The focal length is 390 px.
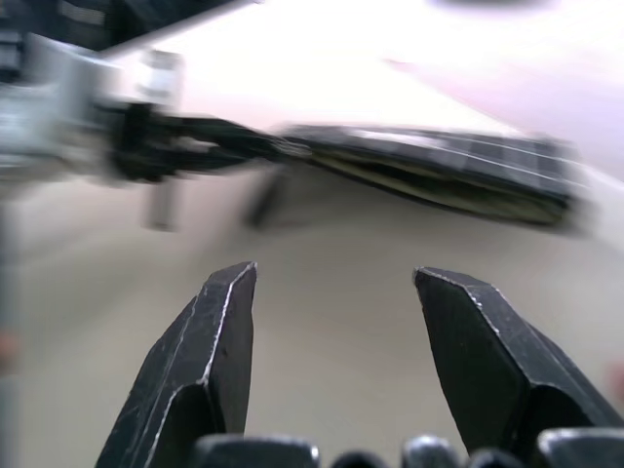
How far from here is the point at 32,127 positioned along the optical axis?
225 mm

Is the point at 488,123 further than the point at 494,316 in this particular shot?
Yes

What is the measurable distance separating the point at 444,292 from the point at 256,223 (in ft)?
0.69

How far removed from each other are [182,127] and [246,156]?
0.148ft

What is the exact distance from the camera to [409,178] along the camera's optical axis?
0.744 ft

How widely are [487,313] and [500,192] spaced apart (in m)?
0.16

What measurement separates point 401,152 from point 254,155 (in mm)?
98

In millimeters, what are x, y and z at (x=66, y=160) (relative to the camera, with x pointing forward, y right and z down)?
(241, -152, -47)

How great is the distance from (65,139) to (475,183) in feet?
0.79

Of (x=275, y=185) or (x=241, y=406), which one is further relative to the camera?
(x=275, y=185)

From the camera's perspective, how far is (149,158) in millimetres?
247

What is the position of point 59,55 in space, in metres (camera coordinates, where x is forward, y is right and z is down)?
(0.211, -0.138, -0.100)

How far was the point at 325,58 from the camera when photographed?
44.0 centimetres

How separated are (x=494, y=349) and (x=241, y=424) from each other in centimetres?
4.7

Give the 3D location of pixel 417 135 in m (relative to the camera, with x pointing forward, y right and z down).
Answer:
(0.234, 0.067, -0.060)

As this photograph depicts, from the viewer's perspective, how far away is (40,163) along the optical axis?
238 mm

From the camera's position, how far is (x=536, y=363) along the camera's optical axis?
0.199 ft

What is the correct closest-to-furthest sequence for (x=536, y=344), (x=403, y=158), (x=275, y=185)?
(x=536, y=344)
(x=403, y=158)
(x=275, y=185)

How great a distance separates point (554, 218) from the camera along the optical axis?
0.21 m

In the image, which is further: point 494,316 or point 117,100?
point 117,100

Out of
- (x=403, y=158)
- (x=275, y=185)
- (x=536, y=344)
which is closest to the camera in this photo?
(x=536, y=344)

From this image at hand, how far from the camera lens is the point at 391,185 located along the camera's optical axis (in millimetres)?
234

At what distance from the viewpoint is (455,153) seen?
0.22 meters
